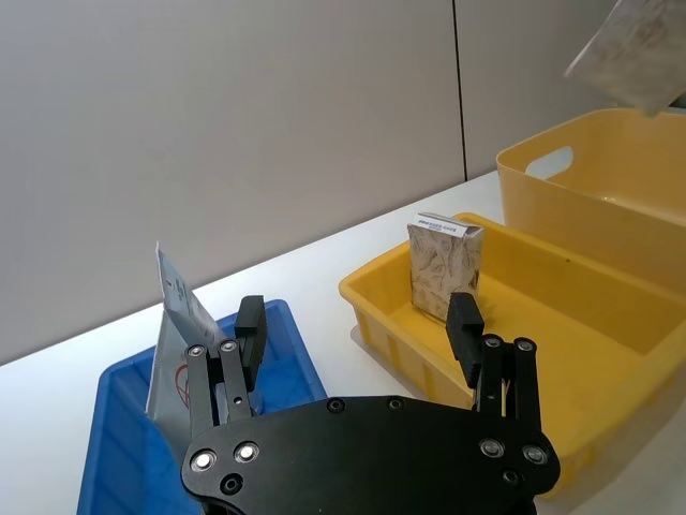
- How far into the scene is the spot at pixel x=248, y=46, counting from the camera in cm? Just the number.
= 47.4
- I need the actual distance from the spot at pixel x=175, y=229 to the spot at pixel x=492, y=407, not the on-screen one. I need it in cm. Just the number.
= 50.1
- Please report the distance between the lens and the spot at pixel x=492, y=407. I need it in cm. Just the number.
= 13.9
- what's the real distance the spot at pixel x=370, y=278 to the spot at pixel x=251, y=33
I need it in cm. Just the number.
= 30.3
